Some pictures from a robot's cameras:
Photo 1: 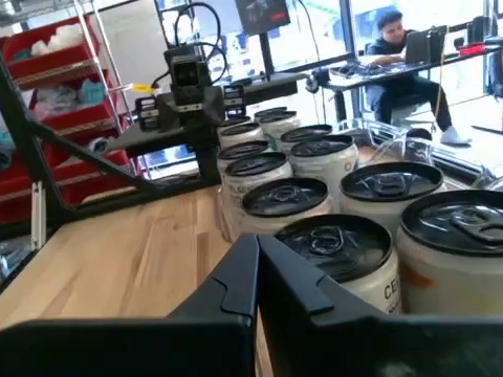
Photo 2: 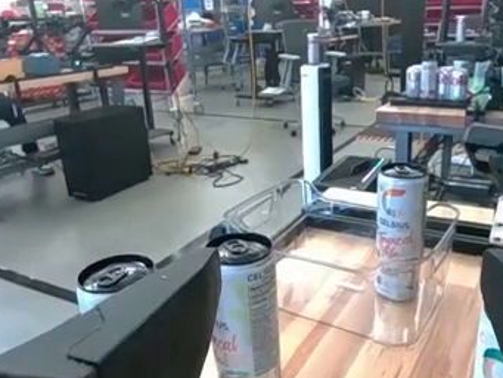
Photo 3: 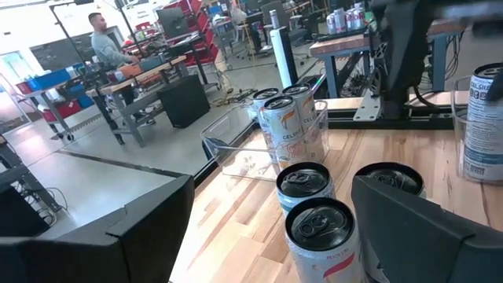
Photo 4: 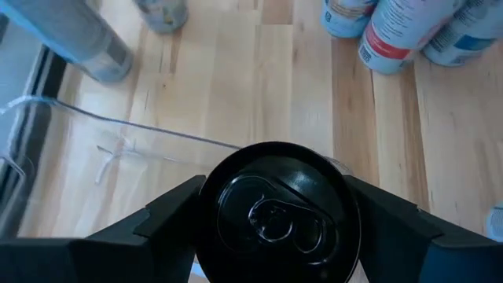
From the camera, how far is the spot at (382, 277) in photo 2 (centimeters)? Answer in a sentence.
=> From the lens, the spot at (382, 277) in photo 2 is about 50.0 cm away.
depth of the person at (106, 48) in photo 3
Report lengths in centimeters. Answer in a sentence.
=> The person at (106, 48) in photo 3 is at a depth of 333.1 cm.
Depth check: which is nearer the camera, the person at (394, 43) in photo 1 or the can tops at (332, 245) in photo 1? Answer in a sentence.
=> Out of the person at (394, 43) in photo 1 and the can tops at (332, 245) in photo 1, closest to the camera is the can tops.
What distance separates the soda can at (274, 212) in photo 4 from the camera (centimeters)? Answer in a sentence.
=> Judging by eye, the soda can at (274, 212) in photo 4 is 8.6 cm from the camera.
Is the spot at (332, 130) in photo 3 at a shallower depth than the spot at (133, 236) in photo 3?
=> No
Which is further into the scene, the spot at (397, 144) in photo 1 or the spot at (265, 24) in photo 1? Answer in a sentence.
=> Looking at the spot at (397, 144) in photo 1 and the spot at (265, 24) in photo 1, the one further back is the spot at (265, 24) in photo 1.
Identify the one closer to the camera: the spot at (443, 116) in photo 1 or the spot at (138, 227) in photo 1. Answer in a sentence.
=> Between the spot at (443, 116) in photo 1 and the spot at (138, 227) in photo 1, the lens is nearest to the spot at (138, 227) in photo 1.
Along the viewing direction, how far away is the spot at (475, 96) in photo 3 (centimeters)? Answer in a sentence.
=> The camera sees the spot at (475, 96) in photo 3 at a depth of 30.9 cm.
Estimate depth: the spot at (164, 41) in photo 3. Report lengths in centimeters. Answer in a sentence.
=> The depth of the spot at (164, 41) in photo 3 is 387.8 cm.
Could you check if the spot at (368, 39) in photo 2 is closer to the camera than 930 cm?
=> Yes
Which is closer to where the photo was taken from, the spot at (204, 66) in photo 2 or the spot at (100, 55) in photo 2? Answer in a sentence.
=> When the spot at (204, 66) in photo 2 and the spot at (100, 55) in photo 2 are compared by distance to the camera, the closer is the spot at (100, 55) in photo 2.
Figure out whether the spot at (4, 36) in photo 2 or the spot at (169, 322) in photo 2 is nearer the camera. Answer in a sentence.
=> When the spot at (169, 322) in photo 2 and the spot at (4, 36) in photo 2 are compared by distance to the camera, the closer is the spot at (169, 322) in photo 2.
